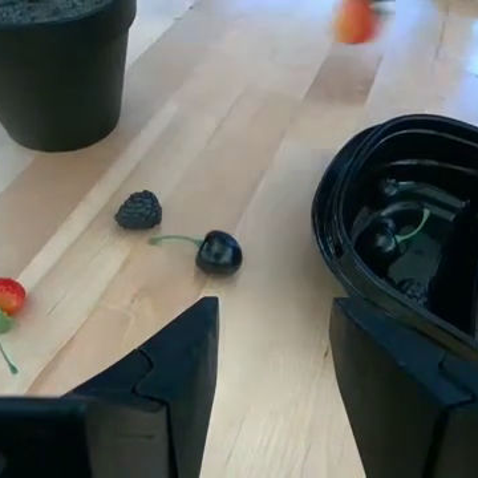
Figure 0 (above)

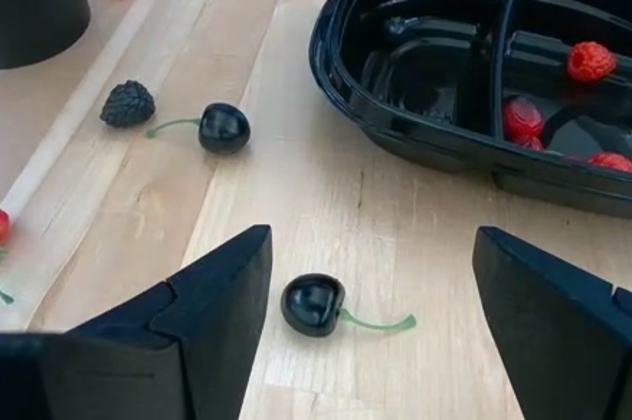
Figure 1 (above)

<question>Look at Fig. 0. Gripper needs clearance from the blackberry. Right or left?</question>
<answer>Right.</answer>
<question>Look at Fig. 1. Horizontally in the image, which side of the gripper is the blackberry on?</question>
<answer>Left.</answer>
